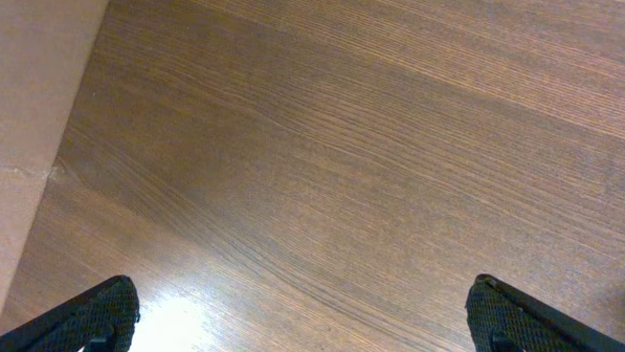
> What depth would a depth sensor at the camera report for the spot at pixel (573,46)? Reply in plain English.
The z-distance from the camera to the spot at pixel (573,46) is 0.33 m.
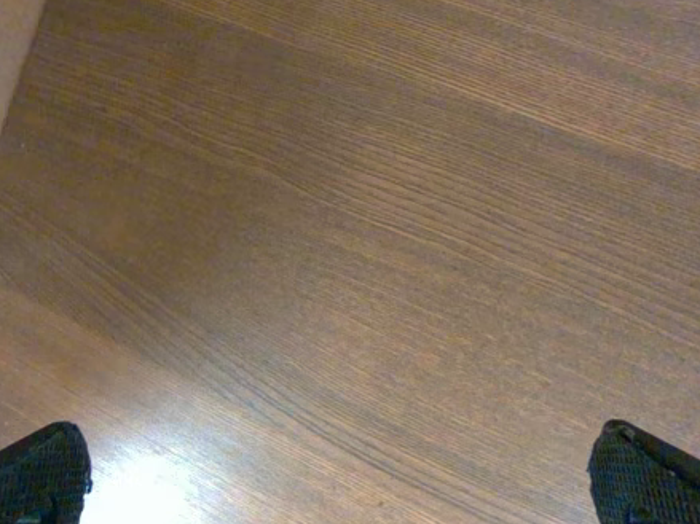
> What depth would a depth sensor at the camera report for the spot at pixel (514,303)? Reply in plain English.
The z-distance from the camera to the spot at pixel (514,303) is 0.35 m.
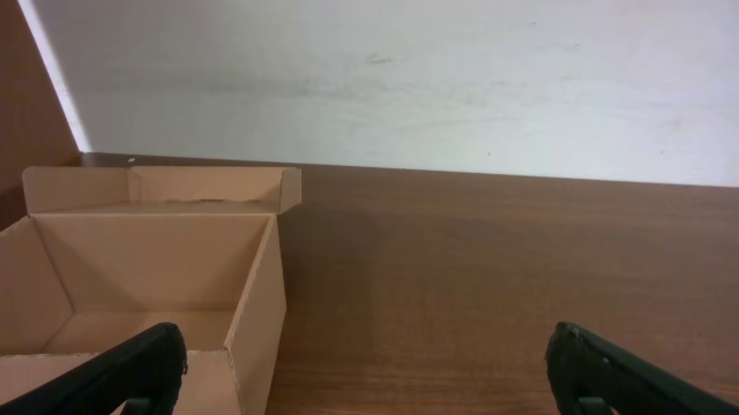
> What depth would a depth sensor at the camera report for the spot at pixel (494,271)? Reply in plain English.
The z-distance from the camera to the spot at pixel (494,271) is 0.40 m.
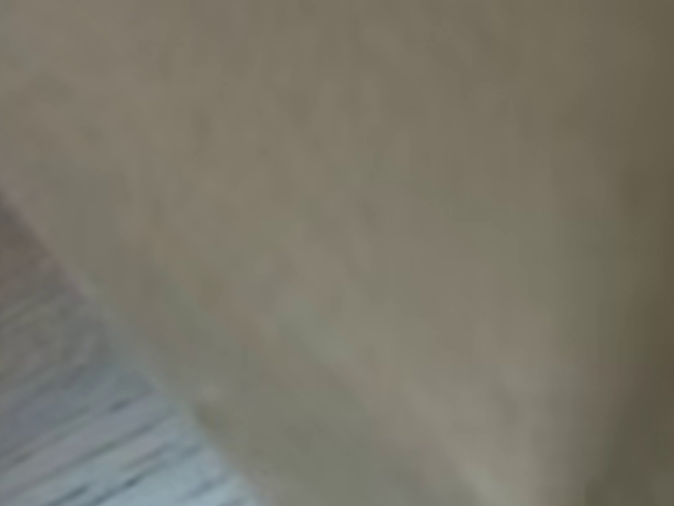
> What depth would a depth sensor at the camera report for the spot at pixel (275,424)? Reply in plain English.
The z-distance from the camera to the spot at pixel (275,424) is 0.23 m.
